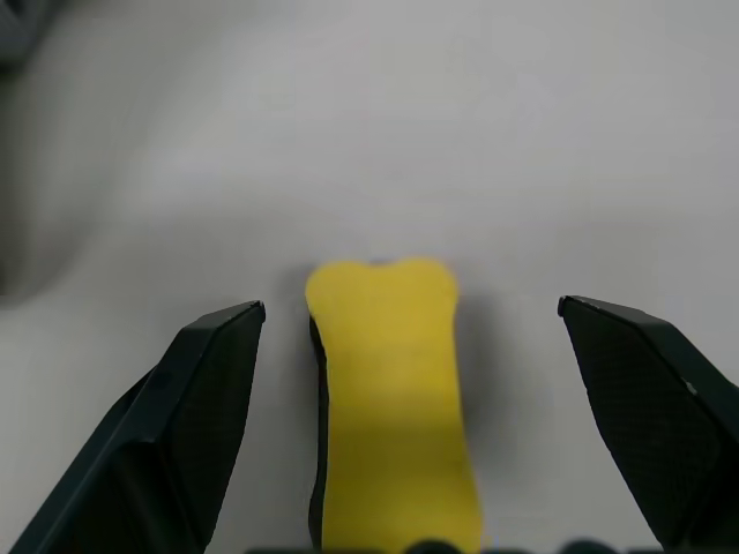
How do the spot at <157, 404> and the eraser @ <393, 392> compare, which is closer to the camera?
Should be the spot at <157, 404>.

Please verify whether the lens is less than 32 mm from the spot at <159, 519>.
no

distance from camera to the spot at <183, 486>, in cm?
Roughly 6.3 cm from the viewpoint.

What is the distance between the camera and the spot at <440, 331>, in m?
About 0.103 m.

